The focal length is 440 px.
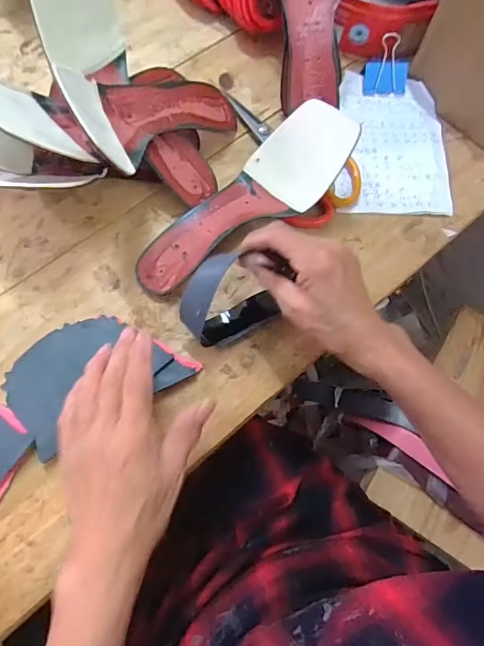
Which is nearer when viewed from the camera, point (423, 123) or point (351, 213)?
point (351, 213)

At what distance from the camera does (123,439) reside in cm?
29.3

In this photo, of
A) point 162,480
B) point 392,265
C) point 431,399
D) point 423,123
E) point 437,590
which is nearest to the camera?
point 437,590

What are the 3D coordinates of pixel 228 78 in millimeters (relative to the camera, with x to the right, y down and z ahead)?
(-16, -290, 521)

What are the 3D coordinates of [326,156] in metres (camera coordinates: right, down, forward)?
(0.080, -0.158, 0.417)

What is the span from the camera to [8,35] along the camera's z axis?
0.52 meters

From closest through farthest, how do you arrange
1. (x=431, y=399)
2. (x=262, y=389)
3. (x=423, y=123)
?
(x=431, y=399) < (x=262, y=389) < (x=423, y=123)

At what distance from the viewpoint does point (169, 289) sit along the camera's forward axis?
1.368 ft

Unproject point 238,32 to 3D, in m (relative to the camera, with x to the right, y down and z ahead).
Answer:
(-0.005, -0.358, 0.541)

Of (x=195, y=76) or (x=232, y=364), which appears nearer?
(x=232, y=364)

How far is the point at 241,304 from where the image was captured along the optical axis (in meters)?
0.43

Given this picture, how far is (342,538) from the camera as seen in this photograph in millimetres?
430

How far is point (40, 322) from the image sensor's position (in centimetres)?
41.3

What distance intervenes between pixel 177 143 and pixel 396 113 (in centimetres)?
26.9

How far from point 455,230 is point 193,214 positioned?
28.2cm

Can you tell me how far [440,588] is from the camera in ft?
0.79

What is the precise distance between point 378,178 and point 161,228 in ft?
0.81

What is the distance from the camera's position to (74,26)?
398 millimetres

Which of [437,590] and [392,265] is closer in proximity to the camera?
[437,590]

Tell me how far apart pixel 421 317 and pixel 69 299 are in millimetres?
970

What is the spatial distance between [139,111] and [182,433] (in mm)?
302

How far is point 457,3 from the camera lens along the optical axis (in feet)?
1.46

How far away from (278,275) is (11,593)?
1.057ft
